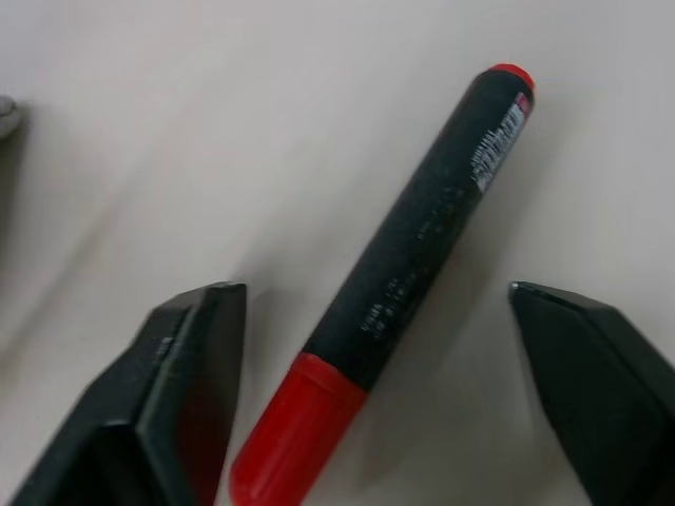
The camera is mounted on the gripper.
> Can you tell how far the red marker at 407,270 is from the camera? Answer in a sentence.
Its depth is about 8.9 centimetres.
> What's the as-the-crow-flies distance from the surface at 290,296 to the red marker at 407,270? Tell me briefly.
About 3.0 centimetres apart.
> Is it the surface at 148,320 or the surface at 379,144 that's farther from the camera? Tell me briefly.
The surface at 379,144.
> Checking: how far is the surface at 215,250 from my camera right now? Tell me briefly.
10.8 centimetres from the camera.
